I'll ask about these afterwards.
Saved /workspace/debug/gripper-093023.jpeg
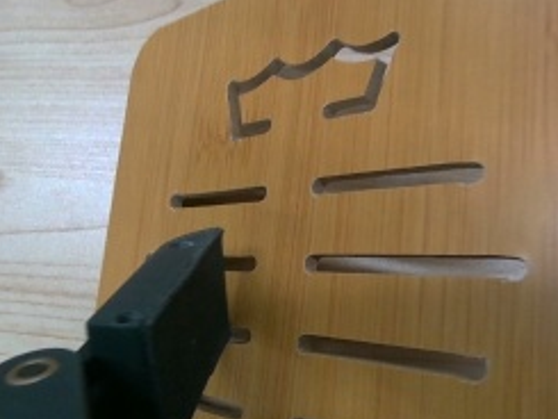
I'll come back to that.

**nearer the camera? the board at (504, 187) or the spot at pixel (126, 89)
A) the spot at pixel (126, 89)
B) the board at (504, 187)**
B

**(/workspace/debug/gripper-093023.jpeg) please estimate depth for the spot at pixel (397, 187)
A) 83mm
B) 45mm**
A

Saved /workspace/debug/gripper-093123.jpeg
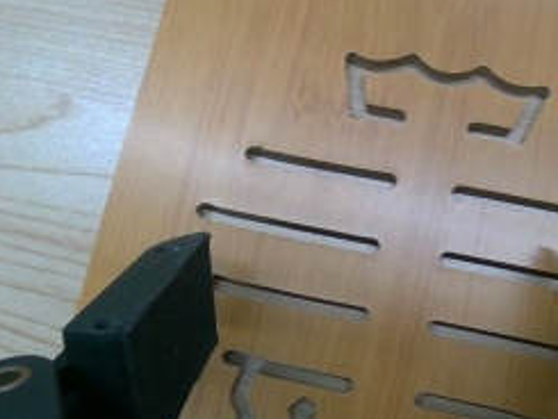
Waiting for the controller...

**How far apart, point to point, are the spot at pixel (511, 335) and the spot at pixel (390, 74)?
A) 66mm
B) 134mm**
A

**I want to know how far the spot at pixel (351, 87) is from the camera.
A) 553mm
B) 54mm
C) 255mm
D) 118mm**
D

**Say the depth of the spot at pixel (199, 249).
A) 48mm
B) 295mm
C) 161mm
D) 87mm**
D

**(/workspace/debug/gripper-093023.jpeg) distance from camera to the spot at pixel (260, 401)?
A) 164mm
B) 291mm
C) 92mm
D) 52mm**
C

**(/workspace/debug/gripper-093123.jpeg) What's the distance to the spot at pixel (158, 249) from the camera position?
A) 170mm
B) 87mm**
B

